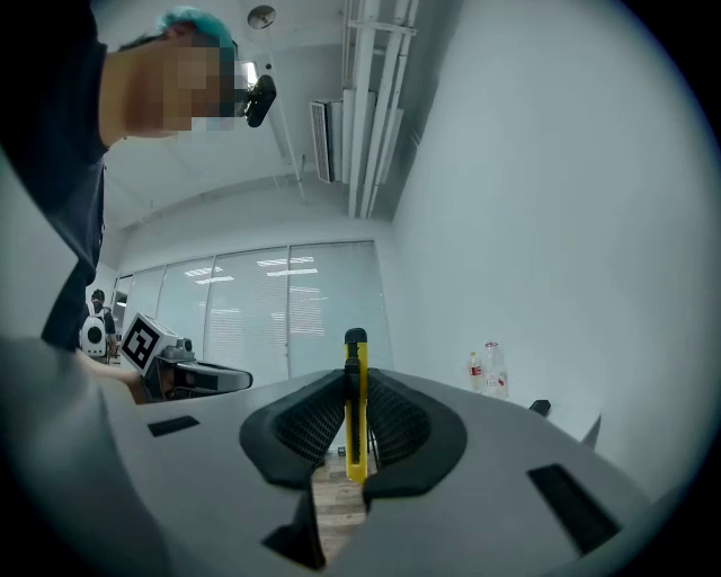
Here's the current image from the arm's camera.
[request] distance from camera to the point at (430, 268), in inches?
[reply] I'd say 53.9 in.
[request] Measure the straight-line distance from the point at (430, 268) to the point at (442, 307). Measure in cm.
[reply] Best guess: 34.0 cm.
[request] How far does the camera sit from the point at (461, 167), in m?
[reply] The depth is 0.831 m.
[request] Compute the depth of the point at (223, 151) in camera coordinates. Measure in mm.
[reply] It's 1553 mm away.
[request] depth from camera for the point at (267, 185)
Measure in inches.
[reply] Depth: 94.6 in.
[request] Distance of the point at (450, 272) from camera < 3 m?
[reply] Yes
